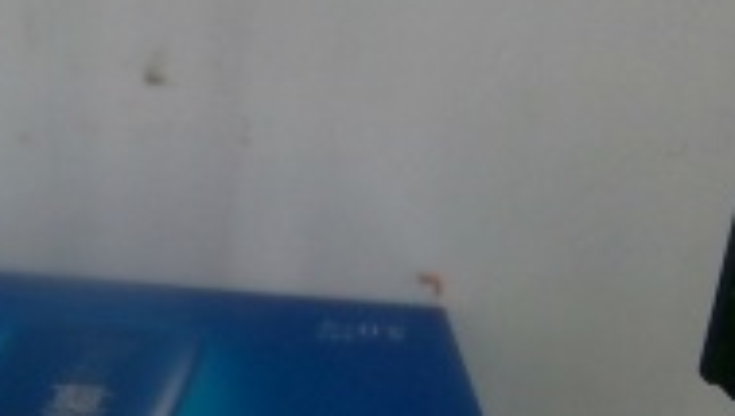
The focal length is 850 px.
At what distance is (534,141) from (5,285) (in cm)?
21.2

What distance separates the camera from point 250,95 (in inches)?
12.46

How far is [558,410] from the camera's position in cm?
36.7

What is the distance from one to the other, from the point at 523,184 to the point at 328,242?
0.251 feet

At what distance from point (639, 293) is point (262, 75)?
16.9 centimetres

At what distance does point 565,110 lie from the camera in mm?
328

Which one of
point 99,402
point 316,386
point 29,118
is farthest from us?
point 29,118

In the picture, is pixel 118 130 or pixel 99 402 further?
pixel 118 130

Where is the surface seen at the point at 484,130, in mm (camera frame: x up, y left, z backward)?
(29, -42, -328)

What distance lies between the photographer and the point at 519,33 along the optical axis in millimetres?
318

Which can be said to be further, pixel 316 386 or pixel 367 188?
pixel 367 188

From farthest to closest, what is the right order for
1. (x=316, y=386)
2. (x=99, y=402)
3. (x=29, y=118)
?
(x=29, y=118) > (x=316, y=386) > (x=99, y=402)

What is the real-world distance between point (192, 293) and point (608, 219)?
0.16m

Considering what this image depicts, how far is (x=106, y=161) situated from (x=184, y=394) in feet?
0.36

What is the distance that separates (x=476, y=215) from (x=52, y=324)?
165mm

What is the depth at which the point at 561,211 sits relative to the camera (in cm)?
34.0

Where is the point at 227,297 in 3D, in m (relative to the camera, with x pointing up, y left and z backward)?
(-0.035, 0.056, -0.332)

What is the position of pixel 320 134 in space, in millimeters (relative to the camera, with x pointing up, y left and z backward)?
(28, 19, -323)

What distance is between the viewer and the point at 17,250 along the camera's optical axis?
1.075 ft

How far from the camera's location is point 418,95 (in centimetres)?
32.2

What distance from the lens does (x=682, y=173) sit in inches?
13.35

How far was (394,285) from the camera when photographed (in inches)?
13.56
